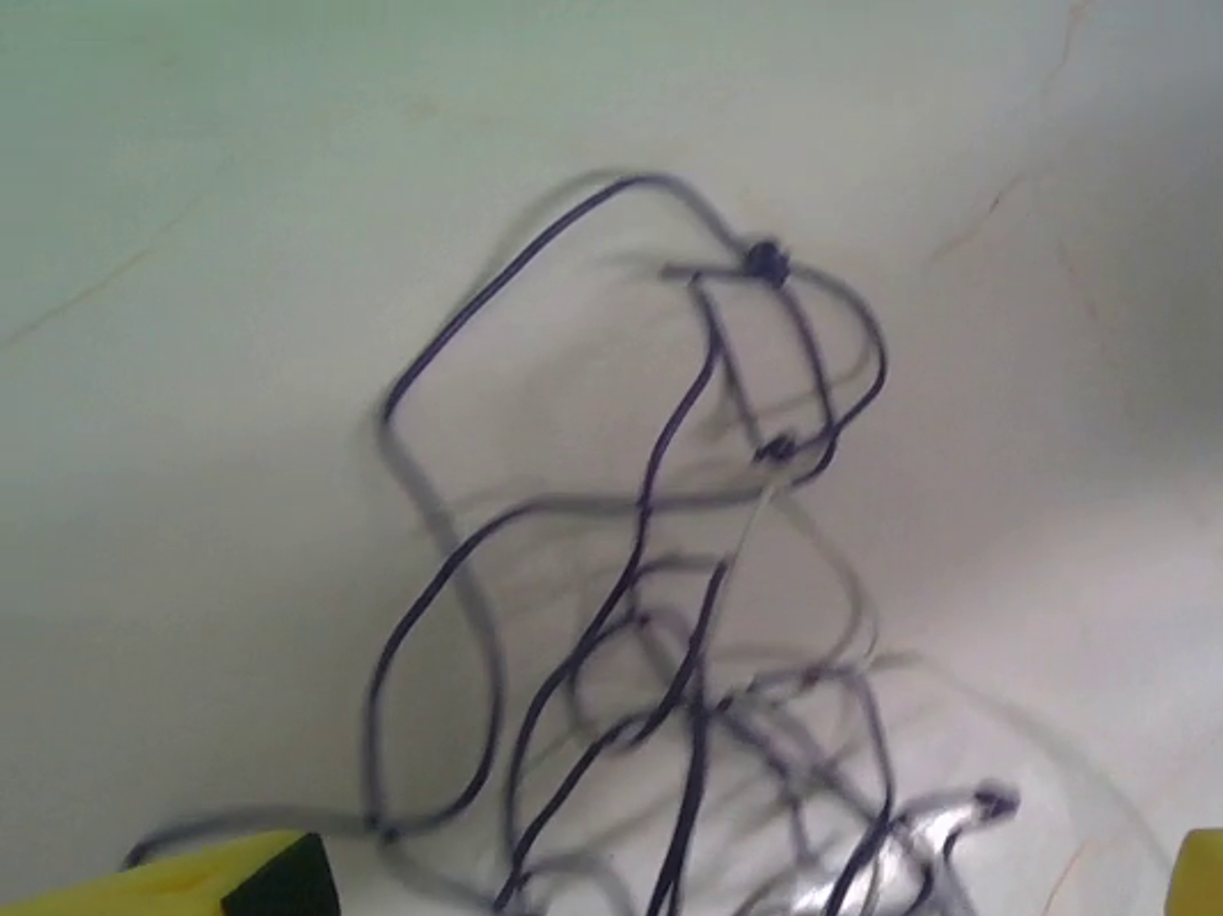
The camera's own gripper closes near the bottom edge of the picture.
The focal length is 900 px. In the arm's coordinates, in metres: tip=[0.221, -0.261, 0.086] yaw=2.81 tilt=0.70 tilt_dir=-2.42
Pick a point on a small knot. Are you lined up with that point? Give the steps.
Small knot: pixel (766, 262)
Going straight down, the gripper lands at: (595, 798)
Offset right in the picture ≈ 0.033 m
Offset up in the picture ≈ 0.103 m
Picture right, in the arm's axes = (cos(yaw), sin(yaw)) = (cos(2.81), sin(2.81)) = (-0.946, 0.326)
Picture up, in the arm's axes = (-sin(yaw), cos(yaw)) = (-0.326, -0.946)
Move = offset right × picture right + offset up × picture up = 0.033 × (-0.946, 0.326) + 0.103 × (-0.326, -0.946) = (-0.065, -0.087) m
Target = tip + move = (0.221, -0.261) + (-0.065, -0.087) = (0.156, -0.348) m
Length of the move = √((-0.065)² + (-0.087)²) = 0.109 m
Lined up (within 0.02 m)? 0.109 ≥ 0.02, so no
